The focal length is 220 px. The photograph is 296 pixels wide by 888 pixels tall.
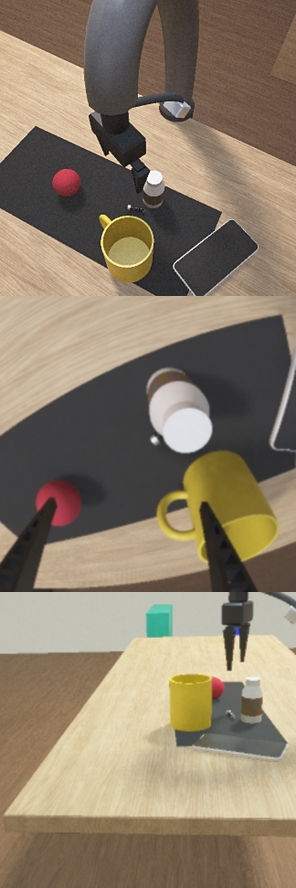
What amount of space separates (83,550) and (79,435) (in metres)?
0.239

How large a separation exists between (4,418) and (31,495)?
0.123m

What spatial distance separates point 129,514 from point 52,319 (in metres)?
0.263

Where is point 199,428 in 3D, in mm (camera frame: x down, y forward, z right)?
(-10, 129, 31)

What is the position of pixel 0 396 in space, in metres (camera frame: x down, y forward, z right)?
(-0.059, 0.200, -0.162)

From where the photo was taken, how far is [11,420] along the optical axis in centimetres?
21.7

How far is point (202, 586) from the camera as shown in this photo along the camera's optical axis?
6.113 ft

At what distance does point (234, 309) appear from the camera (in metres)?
0.168

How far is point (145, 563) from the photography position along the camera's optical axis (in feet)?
1.236

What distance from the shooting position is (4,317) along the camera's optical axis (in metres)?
0.158

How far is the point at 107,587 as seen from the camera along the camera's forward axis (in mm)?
1808

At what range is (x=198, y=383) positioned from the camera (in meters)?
0.206

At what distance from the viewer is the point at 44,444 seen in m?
0.234

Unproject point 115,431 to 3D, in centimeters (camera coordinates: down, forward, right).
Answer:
(-1.3, 23.1, -3.5)

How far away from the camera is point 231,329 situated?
17.8 centimetres

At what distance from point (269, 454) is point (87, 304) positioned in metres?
0.266
